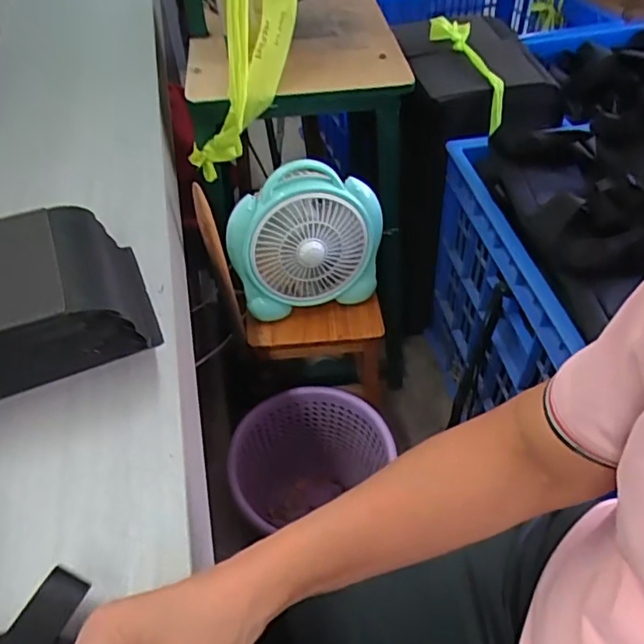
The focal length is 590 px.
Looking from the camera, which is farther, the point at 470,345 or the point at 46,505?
the point at 470,345

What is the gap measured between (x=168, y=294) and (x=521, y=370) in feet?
1.77

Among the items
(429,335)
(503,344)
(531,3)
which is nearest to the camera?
(503,344)

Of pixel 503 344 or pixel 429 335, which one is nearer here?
pixel 503 344

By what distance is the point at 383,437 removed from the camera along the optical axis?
980 millimetres

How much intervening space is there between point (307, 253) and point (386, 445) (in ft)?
1.14

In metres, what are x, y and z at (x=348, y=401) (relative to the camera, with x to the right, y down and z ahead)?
(0.046, 0.140, 1.027)

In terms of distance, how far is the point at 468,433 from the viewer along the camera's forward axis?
0.40 m

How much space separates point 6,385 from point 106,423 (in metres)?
0.09

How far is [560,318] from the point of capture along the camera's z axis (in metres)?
0.73

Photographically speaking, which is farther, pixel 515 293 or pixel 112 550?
pixel 515 293

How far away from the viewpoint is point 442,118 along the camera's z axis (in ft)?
3.36

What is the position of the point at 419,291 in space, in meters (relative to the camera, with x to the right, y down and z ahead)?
(0.211, -0.065, 1.271)

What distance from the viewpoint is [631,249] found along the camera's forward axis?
71.7 centimetres

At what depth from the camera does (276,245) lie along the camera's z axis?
872mm

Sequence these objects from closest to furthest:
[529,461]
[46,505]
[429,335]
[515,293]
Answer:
[529,461] < [46,505] < [515,293] < [429,335]

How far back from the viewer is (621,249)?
72.8cm

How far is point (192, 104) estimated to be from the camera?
0.86m

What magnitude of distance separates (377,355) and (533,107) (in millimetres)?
607

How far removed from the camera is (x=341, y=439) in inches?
43.48

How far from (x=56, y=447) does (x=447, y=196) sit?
79.1 centimetres

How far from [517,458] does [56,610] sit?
30.3 cm

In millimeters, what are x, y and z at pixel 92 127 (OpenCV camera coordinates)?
(-323, -273, 823)
